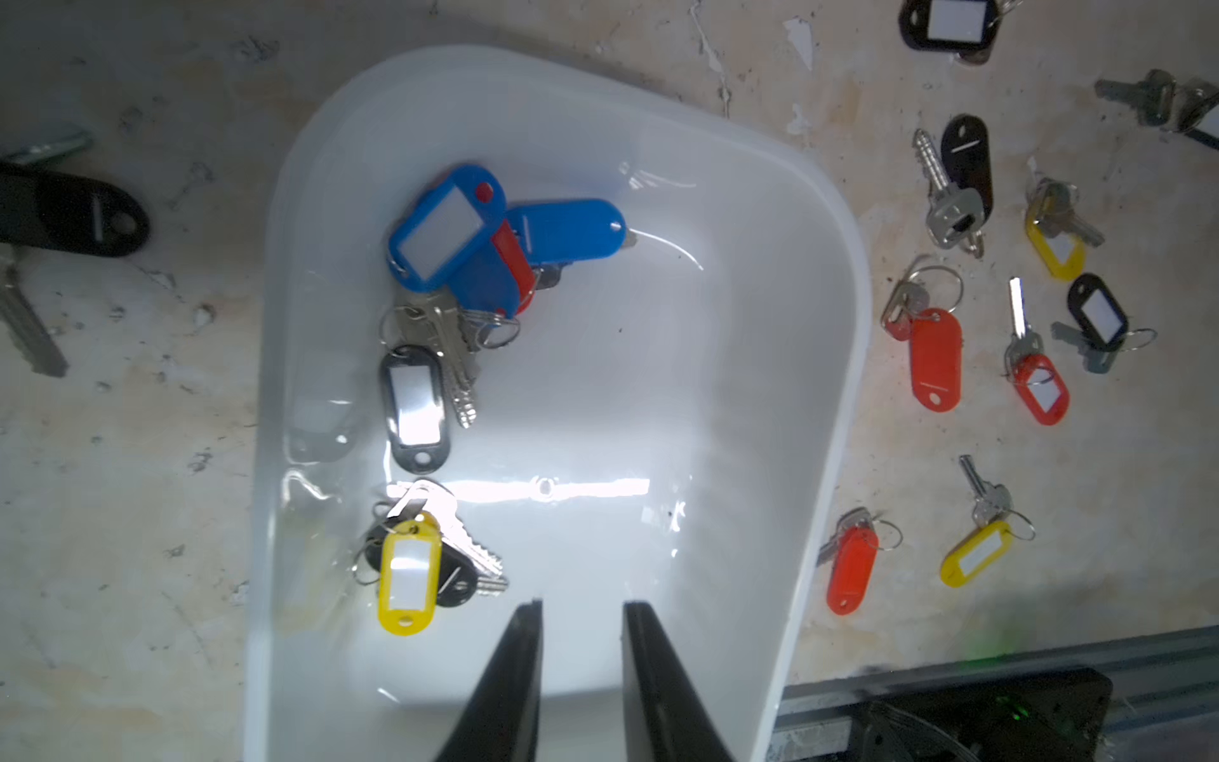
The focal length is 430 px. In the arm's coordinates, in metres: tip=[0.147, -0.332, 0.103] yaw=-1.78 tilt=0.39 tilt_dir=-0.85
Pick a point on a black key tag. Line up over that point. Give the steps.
Black key tag: pixel (941, 25)
Spot straight below the gripper: (545, 473)
Gap right in the image: about 0.178 m
Gap up in the image: about 0.181 m
Image right, in the arm's axes = (cos(yaw), sin(yaw)) = (cos(-1.78), sin(-1.78)) = (-0.208, -0.978)
Image up, in the arm's axes = (-sin(yaw), cos(yaw)) = (0.978, -0.208)
Move = gap right * image right + gap up * image up = 0.178 * (-0.208, -0.978) + 0.181 * (0.978, -0.208) = (0.140, -0.212) m
New position = tip + move = (0.147, -0.332) + (0.140, -0.212) = (0.287, -0.544) m
Length of the move = sqrt(0.140^2 + (-0.212)^2) = 0.254 m
Lined up before moving (within 0.02 m)? 0.254 >= 0.02, so no
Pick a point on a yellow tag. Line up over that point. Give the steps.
Yellow tag: pixel (988, 543)
Spot straight below the gripper: (545, 473)
Gap right in the image: about 0.257 m
Gap up in the image: about -0.062 m
Image right, in the arm's axes = (cos(yaw), sin(yaw)) = (cos(-1.78), sin(-1.78)) = (-0.208, -0.978)
Image up, in the arm's axes = (-sin(yaw), cos(yaw)) = (0.978, -0.208)
Move = gap right * image right + gap up * image up = 0.257 * (-0.208, -0.978) + (-0.062) * (0.978, -0.208) = (-0.114, -0.238) m
New position = tip + move = (0.147, -0.332) + (-0.114, -0.238) = (0.033, -0.570) m
Length of the move = sqrt((-0.114)^2 + (-0.238)^2) = 0.264 m
Lined up before moving (within 0.02 m)? 0.264 >= 0.02, so no
